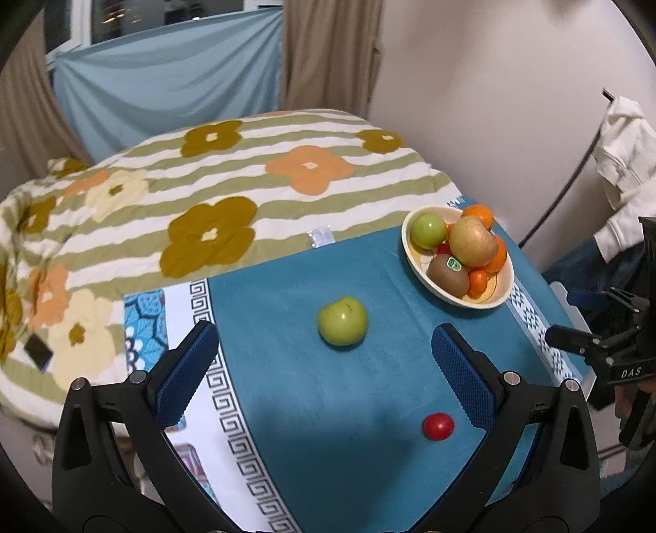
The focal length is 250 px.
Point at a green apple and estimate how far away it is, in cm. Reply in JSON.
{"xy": [342, 319], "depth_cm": 23.9}
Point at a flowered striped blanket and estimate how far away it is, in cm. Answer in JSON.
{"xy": [206, 200], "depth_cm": 65.9}
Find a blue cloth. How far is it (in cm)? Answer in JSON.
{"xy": [333, 420], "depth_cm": 21.1}
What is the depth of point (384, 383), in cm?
24.1
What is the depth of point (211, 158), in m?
0.805
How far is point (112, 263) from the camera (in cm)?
49.8
